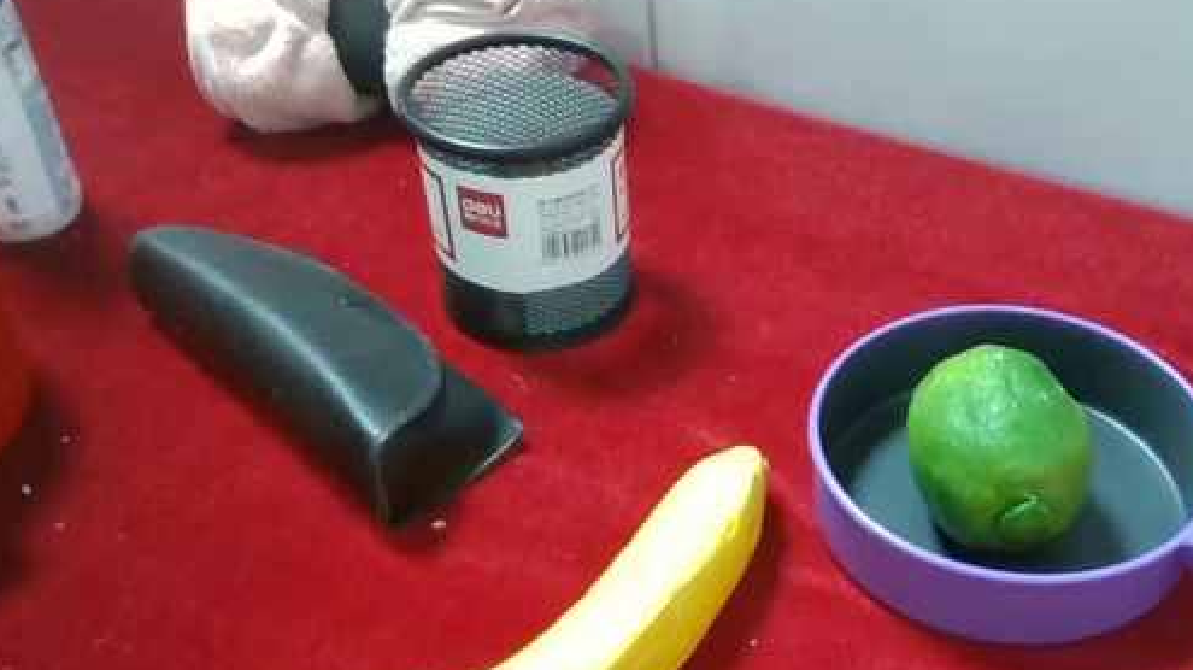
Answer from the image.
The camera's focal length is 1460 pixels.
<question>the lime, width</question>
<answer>Roughly 62 mm.</answer>
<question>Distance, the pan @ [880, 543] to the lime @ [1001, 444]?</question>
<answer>Roughly 51 mm.</answer>
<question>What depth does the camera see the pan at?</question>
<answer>Roughly 488 mm.</answer>
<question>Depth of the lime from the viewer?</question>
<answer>Roughly 485 mm.</answer>
